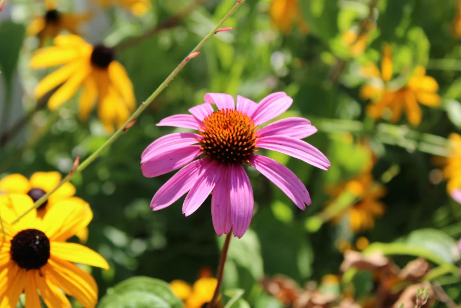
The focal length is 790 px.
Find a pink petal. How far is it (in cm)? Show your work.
Pixel: (295, 150)
Endpoints: (259, 138), (331, 164)
Size in pixels = sqrt((331 - 259)^2 + (164 - 138)^2) = 77 px
True size: about 3.4 cm
Distance = focal length * true size / size in pixels = 790 * 3.4 / 77 = 34.9 cm
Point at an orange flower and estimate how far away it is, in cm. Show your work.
Pixel: (398, 95)
Endpoints: (362, 75), (440, 104)
Size in pixels = sqrt((440 - 362)^2 + (104 - 75)^2) = 83 px
True size: about 6.4 cm
Distance = focal length * true size / size in pixels = 790 * 6.4 / 83 = 60.9 cm
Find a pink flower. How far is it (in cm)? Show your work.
Pixel: (229, 157)
Endpoints: (144, 175), (315, 131)
Size in pixels = sqrt((315 - 144)^2 + (175 - 131)^2) = 177 px
True size: about 8.0 cm
Distance = focal length * true size / size in pixels = 790 * 8.0 / 177 = 35.7 cm
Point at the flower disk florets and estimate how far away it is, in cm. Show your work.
Pixel: (228, 136)
Endpoints: (200, 125), (256, 147)
Size in pixels = sqrt((256 - 200)^2 + (147 - 125)^2) = 60 px
True size: about 2.8 cm
Distance = focal length * true size / size in pixels = 790 * 2.8 / 60 = 36.9 cm
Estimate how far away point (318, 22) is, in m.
0.580
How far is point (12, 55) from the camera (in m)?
0.587
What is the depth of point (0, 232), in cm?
36.4
